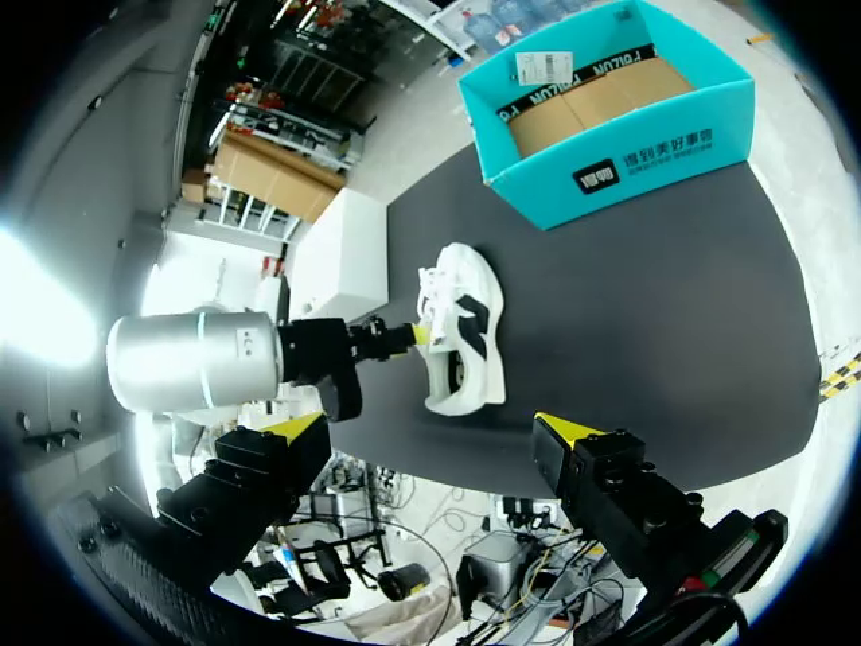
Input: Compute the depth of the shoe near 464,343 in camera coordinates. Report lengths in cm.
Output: 40.5 cm
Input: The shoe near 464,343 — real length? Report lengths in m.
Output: 0.281 m
